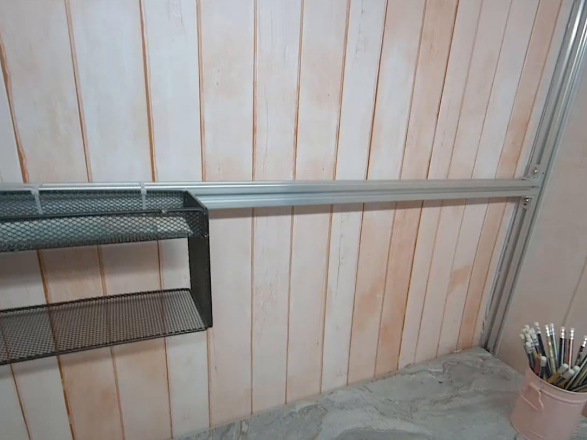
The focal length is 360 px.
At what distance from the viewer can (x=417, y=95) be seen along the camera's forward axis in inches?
24.56

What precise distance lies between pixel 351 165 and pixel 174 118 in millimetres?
278

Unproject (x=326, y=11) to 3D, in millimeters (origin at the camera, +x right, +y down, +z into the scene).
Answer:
(45, -264, 532)

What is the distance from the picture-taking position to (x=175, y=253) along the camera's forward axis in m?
0.500

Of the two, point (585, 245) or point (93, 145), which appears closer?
point (93, 145)

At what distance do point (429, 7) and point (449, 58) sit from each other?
82 mm

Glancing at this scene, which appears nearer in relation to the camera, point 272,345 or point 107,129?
point 107,129

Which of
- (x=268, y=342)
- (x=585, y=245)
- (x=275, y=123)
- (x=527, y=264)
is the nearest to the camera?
(x=275, y=123)

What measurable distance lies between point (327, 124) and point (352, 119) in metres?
0.044

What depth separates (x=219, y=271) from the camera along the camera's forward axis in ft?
1.781

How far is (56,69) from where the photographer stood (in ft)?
1.320

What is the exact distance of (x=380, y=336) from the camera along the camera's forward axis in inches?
27.91

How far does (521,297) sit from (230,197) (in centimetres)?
69.7

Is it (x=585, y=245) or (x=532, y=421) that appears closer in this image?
(x=532, y=421)

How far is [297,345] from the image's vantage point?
628 millimetres

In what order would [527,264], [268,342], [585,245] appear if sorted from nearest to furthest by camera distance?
[268,342] < [585,245] < [527,264]

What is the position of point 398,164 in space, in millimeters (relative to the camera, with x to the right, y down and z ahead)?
(182, -86, 642)

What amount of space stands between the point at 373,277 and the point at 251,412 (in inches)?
12.53

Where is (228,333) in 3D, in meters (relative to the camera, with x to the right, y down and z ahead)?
(-0.103, 0.171, 0.568)

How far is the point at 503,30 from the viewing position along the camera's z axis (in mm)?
659

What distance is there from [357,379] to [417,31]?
0.590m

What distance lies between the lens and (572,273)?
0.712 meters

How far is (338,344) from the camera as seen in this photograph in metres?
0.666
